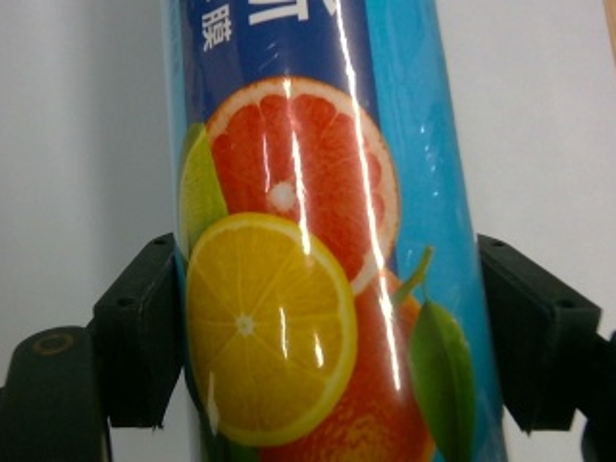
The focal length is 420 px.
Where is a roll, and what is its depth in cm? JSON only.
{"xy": [312, 241], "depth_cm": 6.7}
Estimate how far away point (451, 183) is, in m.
0.073
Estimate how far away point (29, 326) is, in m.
0.180
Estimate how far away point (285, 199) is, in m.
0.069
